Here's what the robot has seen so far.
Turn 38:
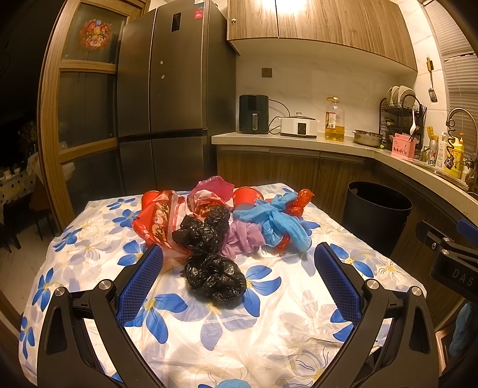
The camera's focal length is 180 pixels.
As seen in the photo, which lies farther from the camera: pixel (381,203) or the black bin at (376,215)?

pixel (381,203)

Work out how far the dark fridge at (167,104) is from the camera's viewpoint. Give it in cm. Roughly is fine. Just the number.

90

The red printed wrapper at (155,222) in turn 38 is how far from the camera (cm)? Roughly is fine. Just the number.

28

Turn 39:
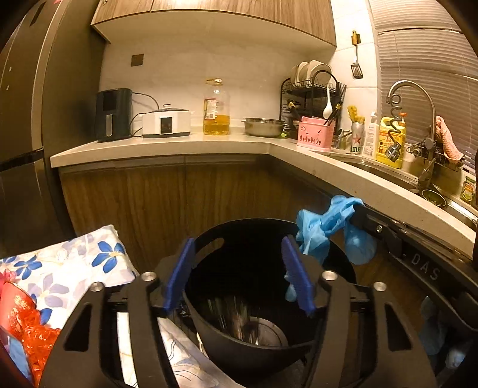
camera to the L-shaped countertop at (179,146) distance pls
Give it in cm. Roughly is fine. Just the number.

64

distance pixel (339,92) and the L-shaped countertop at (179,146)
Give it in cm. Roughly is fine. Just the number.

98

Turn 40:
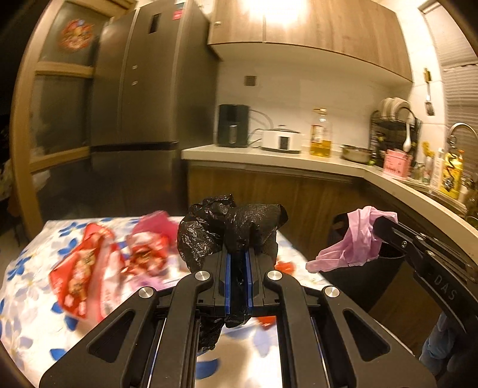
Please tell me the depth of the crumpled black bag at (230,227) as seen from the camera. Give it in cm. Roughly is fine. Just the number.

10

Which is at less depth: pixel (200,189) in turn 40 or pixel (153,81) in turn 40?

pixel (153,81) in turn 40

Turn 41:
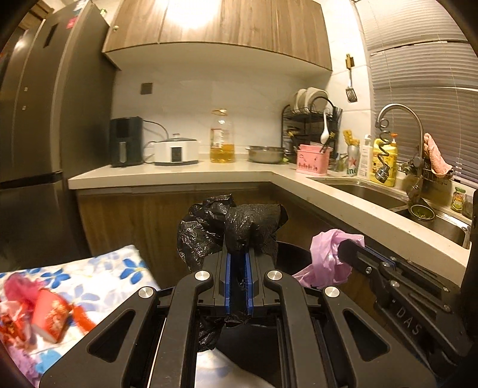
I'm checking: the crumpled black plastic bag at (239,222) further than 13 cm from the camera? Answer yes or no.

No

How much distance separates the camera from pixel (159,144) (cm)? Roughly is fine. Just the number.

92

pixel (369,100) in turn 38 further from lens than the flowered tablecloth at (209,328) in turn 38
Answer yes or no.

Yes

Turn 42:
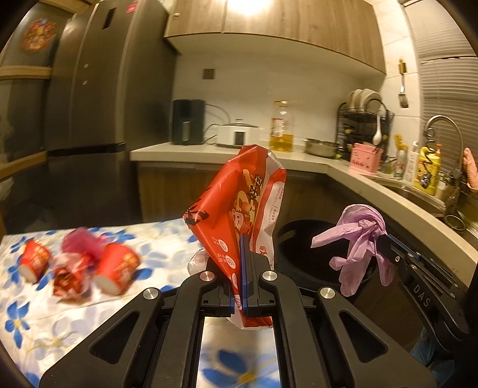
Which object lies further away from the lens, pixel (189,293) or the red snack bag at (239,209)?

red snack bag at (239,209)

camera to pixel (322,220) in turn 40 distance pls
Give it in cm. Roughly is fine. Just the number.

93

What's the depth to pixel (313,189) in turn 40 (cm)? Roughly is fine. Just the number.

89

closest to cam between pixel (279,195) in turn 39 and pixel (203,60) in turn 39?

pixel (279,195) in turn 39

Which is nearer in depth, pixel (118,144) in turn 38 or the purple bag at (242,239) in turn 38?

purple bag at (242,239) in turn 38

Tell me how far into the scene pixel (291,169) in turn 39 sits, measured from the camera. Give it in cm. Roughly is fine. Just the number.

62

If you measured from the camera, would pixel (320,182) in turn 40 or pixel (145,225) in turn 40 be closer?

pixel (145,225) in turn 40

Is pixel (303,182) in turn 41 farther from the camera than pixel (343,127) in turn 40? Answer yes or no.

No

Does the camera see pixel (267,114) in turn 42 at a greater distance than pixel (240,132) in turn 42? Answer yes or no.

Yes

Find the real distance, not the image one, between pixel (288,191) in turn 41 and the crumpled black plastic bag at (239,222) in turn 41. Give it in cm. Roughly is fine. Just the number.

65

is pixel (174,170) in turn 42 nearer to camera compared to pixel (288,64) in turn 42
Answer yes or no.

Yes

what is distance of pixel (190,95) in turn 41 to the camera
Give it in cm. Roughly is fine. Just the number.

114

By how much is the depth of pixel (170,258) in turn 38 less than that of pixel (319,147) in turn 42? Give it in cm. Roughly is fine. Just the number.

81

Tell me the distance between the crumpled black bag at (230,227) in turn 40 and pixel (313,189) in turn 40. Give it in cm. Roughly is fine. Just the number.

88

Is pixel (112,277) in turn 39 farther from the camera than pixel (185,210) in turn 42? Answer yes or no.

No

